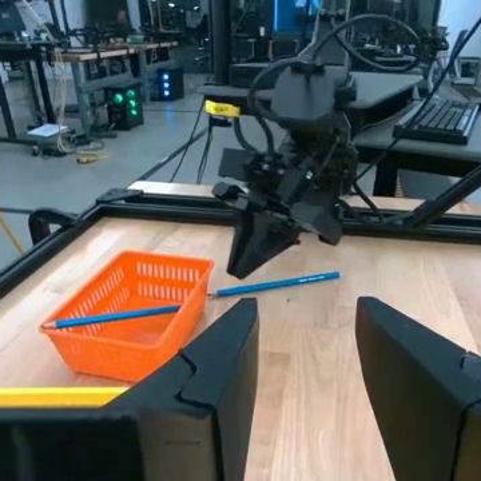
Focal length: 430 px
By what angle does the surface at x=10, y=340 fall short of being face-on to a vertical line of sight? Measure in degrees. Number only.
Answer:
0
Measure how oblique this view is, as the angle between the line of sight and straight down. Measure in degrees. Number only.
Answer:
62
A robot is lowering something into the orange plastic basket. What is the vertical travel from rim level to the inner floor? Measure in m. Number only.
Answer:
0.055
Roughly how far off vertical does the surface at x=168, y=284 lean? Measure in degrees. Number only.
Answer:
13
